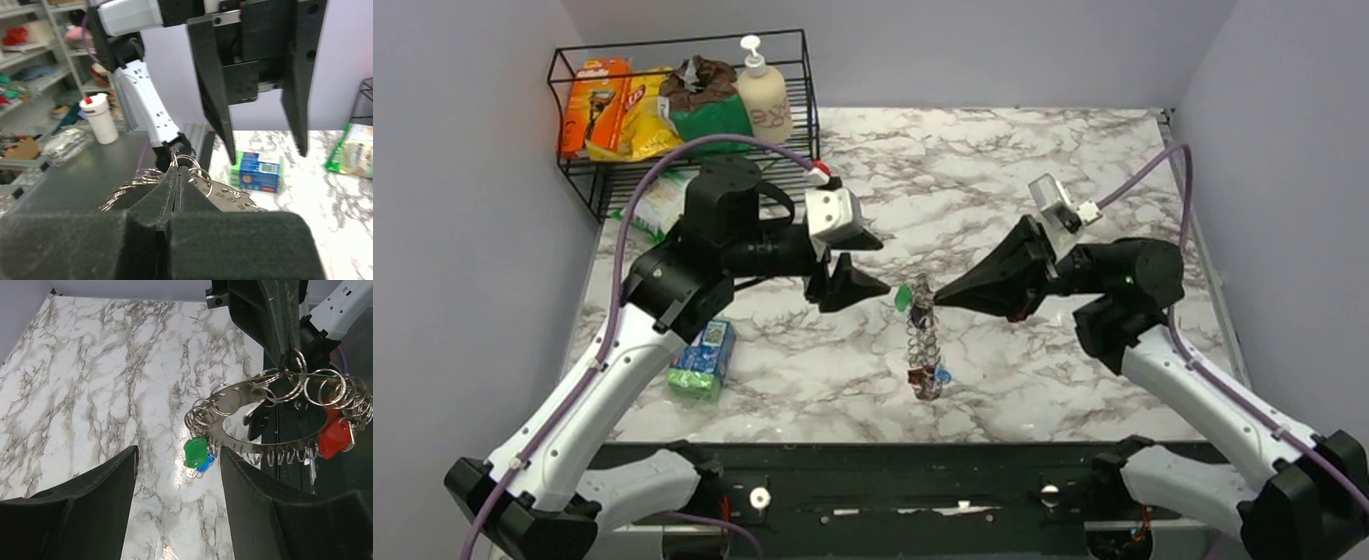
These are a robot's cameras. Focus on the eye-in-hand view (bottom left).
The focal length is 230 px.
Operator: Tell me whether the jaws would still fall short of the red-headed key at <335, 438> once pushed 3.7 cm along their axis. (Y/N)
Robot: N
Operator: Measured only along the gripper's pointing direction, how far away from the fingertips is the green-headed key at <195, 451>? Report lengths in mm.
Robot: 30 mm
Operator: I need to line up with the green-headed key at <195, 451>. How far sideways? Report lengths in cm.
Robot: 1.3 cm to the right
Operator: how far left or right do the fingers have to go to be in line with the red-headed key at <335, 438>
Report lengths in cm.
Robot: 12.2 cm to the right
